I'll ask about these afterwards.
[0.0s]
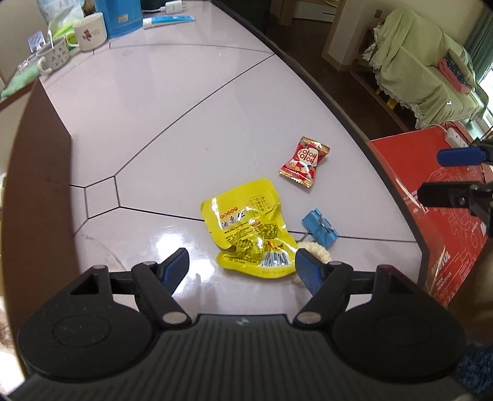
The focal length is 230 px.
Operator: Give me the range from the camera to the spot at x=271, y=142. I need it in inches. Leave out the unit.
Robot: 11.7
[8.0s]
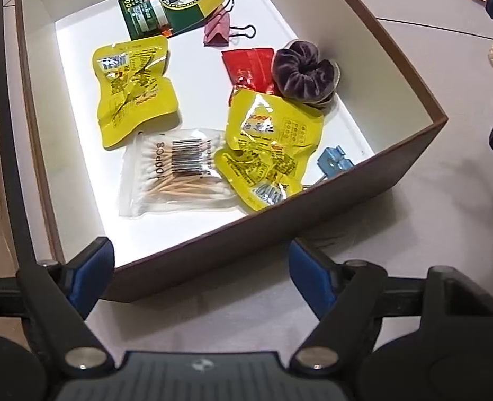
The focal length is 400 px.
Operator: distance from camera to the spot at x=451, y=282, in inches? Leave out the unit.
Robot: 3.7
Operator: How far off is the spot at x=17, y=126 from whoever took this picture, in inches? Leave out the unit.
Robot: 14.1
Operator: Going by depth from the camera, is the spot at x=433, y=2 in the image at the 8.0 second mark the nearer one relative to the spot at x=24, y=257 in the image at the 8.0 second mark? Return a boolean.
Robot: False
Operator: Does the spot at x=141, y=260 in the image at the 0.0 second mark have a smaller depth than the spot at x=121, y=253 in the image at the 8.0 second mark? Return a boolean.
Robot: True
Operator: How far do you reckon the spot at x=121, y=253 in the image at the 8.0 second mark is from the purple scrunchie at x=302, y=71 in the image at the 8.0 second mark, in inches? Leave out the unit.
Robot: 8.7
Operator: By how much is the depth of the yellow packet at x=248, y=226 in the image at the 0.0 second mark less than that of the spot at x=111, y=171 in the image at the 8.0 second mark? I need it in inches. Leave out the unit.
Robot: 4.5
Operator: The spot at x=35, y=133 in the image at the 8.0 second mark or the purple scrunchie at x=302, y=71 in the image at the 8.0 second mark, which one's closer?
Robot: spot at x=35, y=133 in the image at the 8.0 second mark
